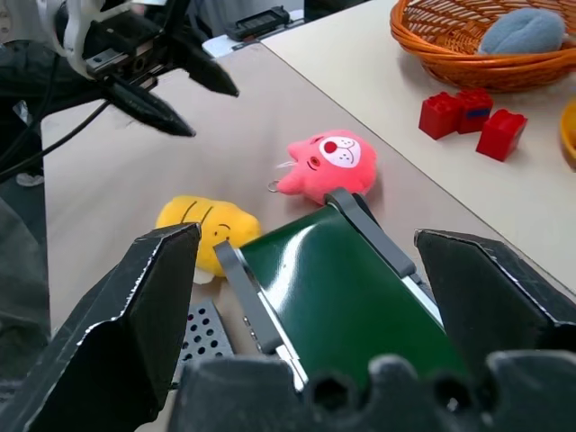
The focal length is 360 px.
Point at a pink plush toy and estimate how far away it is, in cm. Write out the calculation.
Pixel: (335, 159)
Edges: (282, 178), (376, 154)
Span in the image = √((376 − 282)² + (178 − 154)²) = 97 px
Physical span ≈ 9.3 cm
Distance from the camera = focal length × physical span ÷ span in the image = 360 × 9.3 ÷ 97 = 34.5 cm
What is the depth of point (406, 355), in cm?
19.4
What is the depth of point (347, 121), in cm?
45.1
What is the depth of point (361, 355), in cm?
19.6
